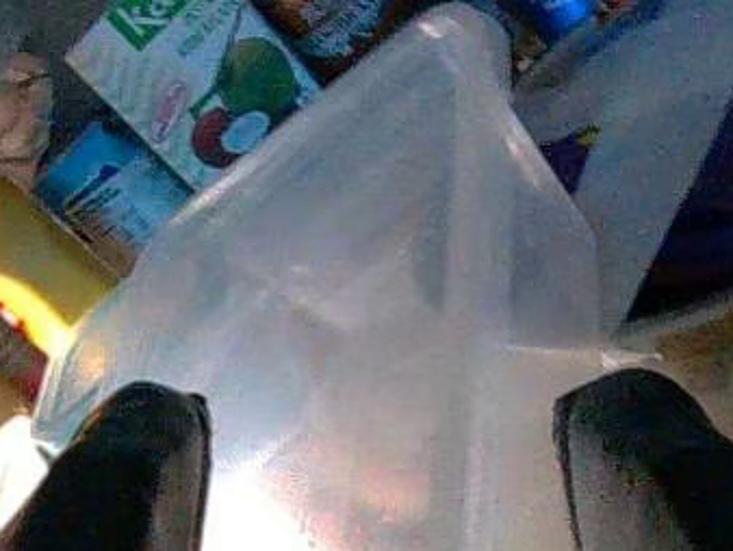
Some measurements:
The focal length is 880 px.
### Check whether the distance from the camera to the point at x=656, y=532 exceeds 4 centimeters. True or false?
true

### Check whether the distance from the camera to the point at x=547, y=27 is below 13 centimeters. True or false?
false

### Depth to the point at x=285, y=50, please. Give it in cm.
30.7 centimeters

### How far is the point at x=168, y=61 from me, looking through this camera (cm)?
30.3 centimeters

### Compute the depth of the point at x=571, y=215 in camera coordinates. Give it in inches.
6.6 inches

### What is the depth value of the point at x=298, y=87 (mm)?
308 millimeters

